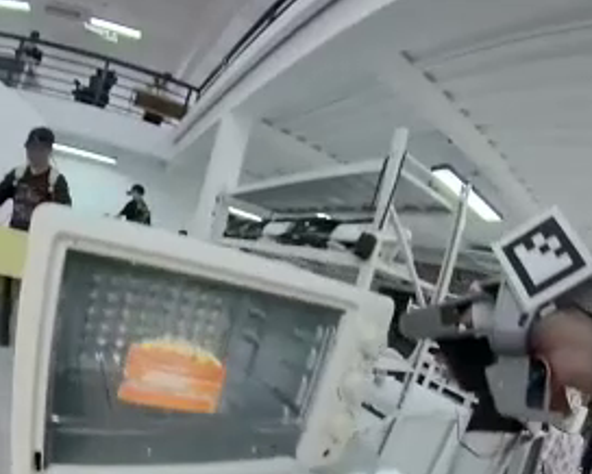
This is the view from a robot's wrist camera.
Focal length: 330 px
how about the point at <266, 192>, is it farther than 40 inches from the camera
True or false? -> true
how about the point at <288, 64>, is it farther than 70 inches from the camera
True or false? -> true
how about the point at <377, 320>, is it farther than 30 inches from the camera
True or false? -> false
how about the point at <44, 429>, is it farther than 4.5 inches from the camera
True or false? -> true
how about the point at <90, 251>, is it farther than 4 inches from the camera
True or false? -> true
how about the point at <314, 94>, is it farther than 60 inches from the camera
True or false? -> true
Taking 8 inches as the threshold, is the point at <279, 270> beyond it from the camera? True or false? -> true
